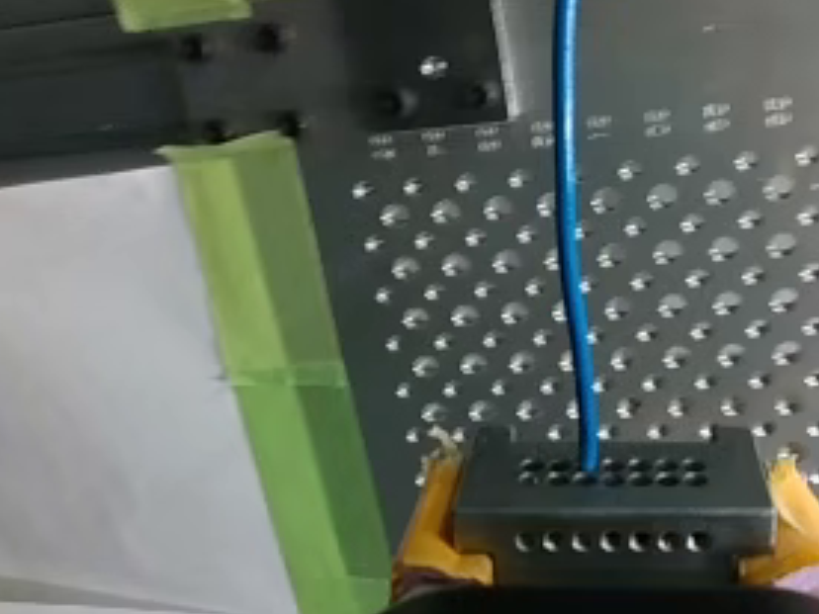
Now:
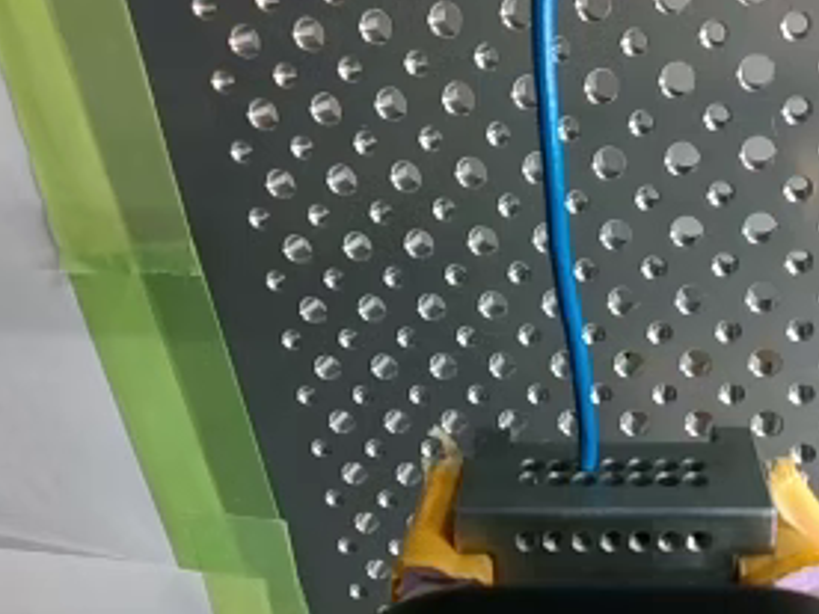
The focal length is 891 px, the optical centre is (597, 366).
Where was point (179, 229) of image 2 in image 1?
[330, 352]
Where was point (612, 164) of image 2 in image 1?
[676, 304]
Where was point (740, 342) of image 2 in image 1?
[773, 435]
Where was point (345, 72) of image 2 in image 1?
[473, 238]
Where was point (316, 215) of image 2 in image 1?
[441, 341]
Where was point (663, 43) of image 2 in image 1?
[716, 221]
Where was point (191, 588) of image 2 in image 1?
out of view
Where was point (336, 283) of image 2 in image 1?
[454, 392]
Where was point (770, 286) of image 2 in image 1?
[795, 392]
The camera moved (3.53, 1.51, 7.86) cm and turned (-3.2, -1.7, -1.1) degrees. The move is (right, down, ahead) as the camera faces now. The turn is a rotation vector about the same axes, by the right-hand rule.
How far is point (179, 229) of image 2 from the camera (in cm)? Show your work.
In image 1: (330, 352)
Lens distortion: small
With the camera's turn undone = (330, 352) rotated by (3.2, 1.7, 1.1) degrees = (359, 298)
Disparity in x = 359 - 179 = 180 px
Pixels from centre = 359 - 597 = -238 px
Depth = (focal length * move right - pixels from centre * move ahead) / disparity = (891 * 3.53 - (-238) * 7.86) / 180 = (3145.23 - (-1870.68)) / 180 = 5015.91 / 180 = 27.9 cm
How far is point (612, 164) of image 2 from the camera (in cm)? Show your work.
In image 1: (676, 304)
Lens distortion: small
With the camera's turn undone = (676, 304) rotated by (3.2, 1.7, 1.1) degrees = (705, 255)
Disparity in x = 705 - 612 = 93 px
Pixels from centre = 705 - 597 = 108 px
Depth = (focal length * move right - pixels from centre * move ahead) / disparity = (891 * 3.53 - 108 * 7.86) / 93 = (3145.23 - 848.88) / 93 = 2296.35 / 93 = 24.7 cm
